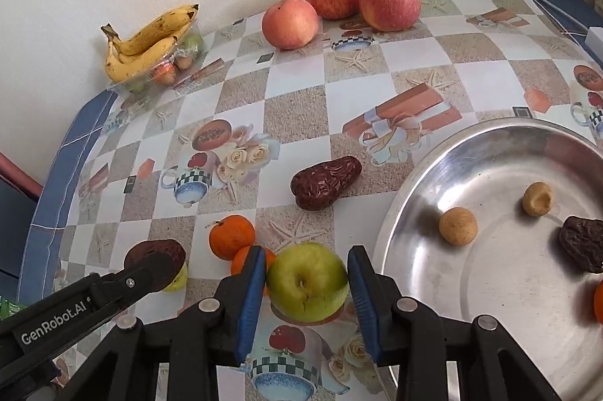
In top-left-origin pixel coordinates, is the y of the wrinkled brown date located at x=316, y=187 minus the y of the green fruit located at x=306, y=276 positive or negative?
Negative.
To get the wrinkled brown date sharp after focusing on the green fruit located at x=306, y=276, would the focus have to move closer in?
No.
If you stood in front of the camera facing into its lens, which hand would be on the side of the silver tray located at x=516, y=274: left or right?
Left.
